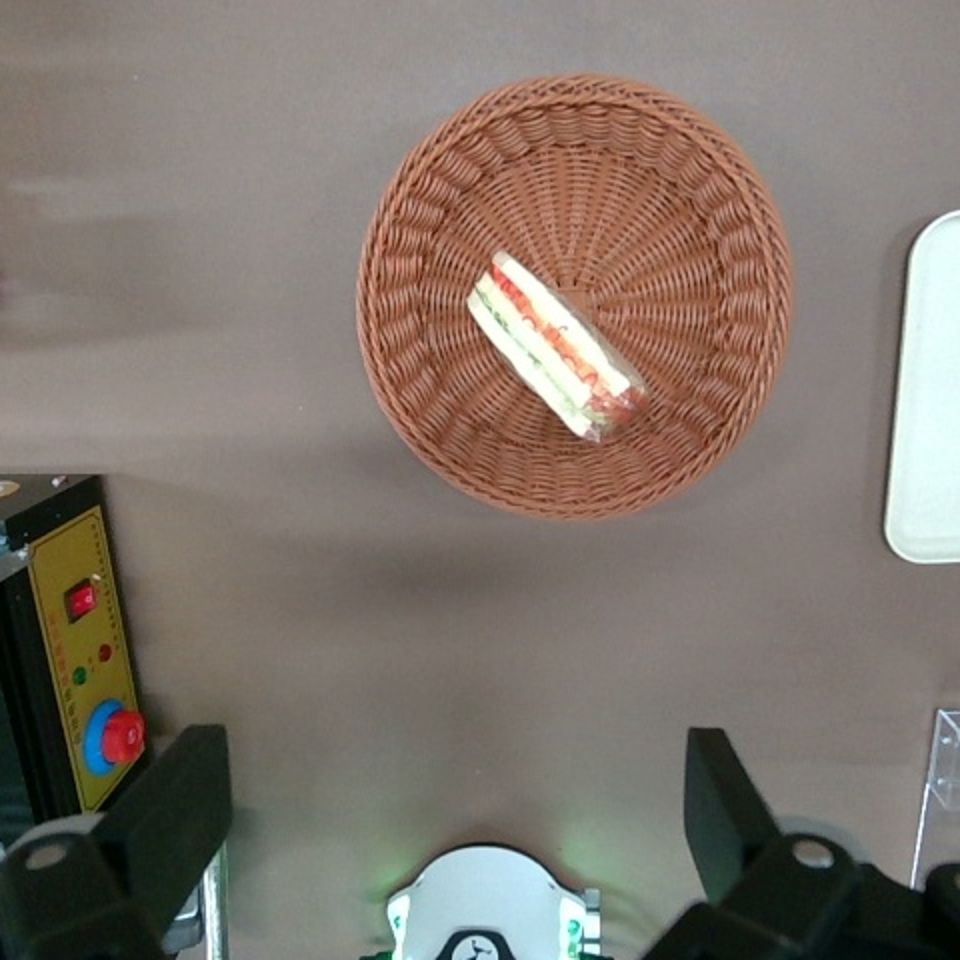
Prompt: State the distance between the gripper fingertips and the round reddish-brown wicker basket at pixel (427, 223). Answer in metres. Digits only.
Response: 0.448

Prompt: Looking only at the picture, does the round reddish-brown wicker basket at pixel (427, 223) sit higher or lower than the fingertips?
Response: higher

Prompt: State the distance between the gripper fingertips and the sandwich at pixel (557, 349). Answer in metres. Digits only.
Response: 0.360

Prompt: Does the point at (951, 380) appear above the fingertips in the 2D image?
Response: yes

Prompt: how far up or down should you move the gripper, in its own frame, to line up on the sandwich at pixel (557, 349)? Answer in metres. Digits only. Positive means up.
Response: 0.086

